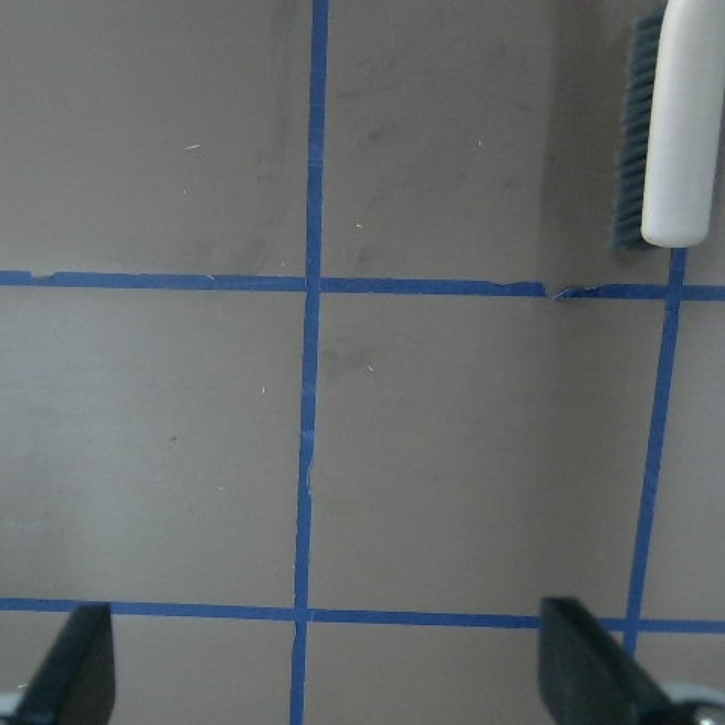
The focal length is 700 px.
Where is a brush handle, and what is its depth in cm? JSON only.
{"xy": [695, 33], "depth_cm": 37.8}
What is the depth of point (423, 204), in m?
0.454
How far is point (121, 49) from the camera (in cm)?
44.4
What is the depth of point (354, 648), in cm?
51.3
